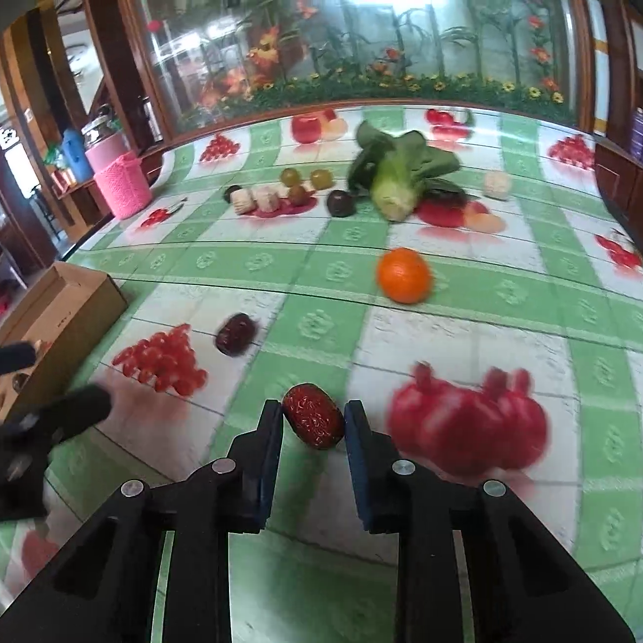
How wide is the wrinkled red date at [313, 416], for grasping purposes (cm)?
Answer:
2.0 centimetres
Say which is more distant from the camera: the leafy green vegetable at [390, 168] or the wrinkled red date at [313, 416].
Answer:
the leafy green vegetable
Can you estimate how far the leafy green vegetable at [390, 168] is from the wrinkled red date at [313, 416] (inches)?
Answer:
9.0 inches
